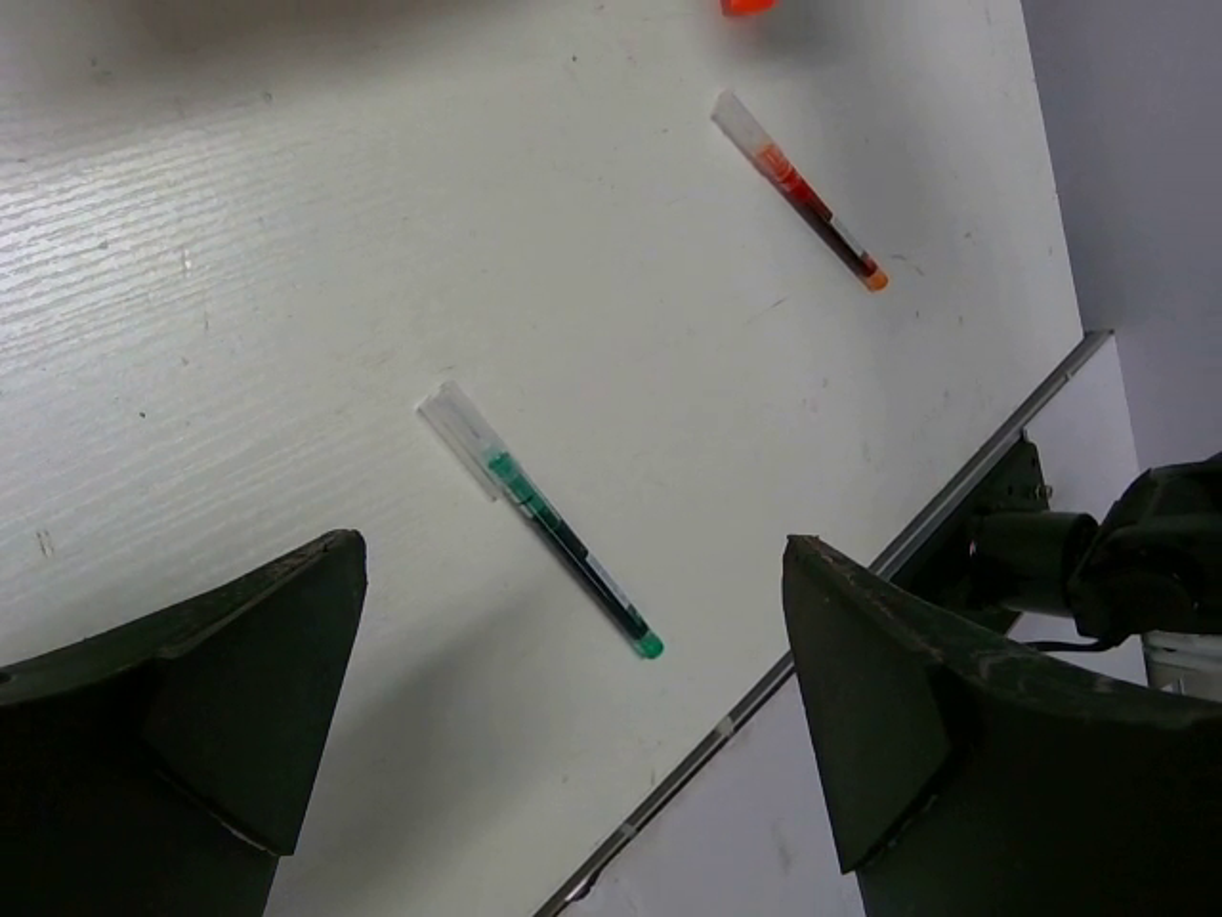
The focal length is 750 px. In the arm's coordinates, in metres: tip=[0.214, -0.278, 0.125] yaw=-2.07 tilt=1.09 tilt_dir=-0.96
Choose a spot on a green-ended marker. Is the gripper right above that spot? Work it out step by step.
Green-ended marker: pixel (451, 415)
Going straight down, the gripper lands at: (353, 527)
Offset right in the image ≈ 0.033 m
Offset up in the image ≈ 0.037 m
Image right, in the arm's axes = (cos(yaw), sin(yaw)) = (cos(-2.07), sin(-2.07)) = (-0.479, -0.878)
Image up, in the arm's axes = (-sin(yaw), cos(yaw)) = (0.878, -0.479)
Move = offset right × image right + offset up × image up = 0.033 × (-0.479, -0.878) + 0.037 × (0.878, -0.479) = (0.017, -0.047) m
Target = tip + move = (0.214, -0.278) + (0.017, -0.047) = (0.231, -0.325) m
Length of the move = √(0.017² + (-0.047)²) = 0.050 m
Lined up (within 0.02 m)? 0.050 ≥ 0.02, so no
